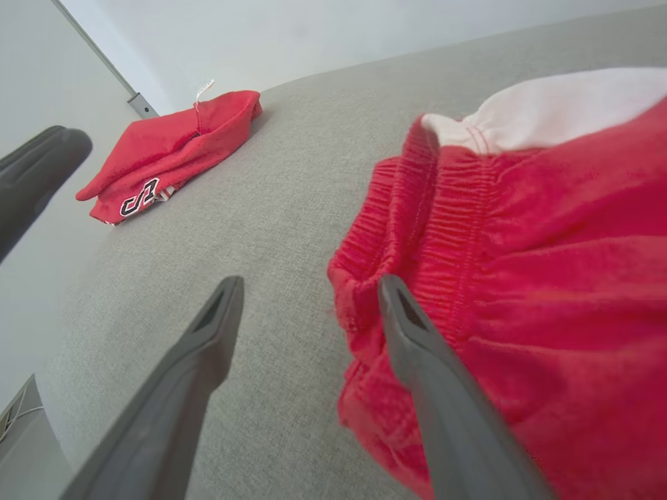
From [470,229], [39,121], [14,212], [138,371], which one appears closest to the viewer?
[470,229]

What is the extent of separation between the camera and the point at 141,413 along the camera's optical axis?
0.062 m

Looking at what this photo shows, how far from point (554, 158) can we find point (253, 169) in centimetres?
24.0

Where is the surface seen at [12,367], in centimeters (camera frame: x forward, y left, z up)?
(80.9, 81.6, -29.9)

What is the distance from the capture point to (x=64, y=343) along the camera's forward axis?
29.1 cm

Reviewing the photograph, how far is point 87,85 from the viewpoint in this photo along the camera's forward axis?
0.831 meters

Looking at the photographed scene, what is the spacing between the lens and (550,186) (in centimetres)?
10.6

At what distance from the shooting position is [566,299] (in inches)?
3.68

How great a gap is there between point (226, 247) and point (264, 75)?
596 mm

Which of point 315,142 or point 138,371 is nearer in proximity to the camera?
point 138,371

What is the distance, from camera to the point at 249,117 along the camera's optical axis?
349 millimetres

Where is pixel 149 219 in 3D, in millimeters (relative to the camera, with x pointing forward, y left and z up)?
(354, 195, 32)

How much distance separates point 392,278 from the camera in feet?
0.343

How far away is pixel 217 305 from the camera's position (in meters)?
0.093

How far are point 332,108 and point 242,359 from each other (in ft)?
0.770

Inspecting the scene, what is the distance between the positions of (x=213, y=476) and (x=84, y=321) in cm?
23.0

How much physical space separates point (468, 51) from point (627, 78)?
20.4 cm

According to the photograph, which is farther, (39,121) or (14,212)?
(39,121)

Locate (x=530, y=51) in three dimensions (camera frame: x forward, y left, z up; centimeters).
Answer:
(23.7, -13.8, 13.9)

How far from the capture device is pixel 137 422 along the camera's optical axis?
0.060m

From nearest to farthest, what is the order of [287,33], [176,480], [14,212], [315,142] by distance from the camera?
[176,480], [14,212], [315,142], [287,33]

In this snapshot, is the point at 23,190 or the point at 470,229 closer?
the point at 470,229

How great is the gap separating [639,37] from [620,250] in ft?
0.661
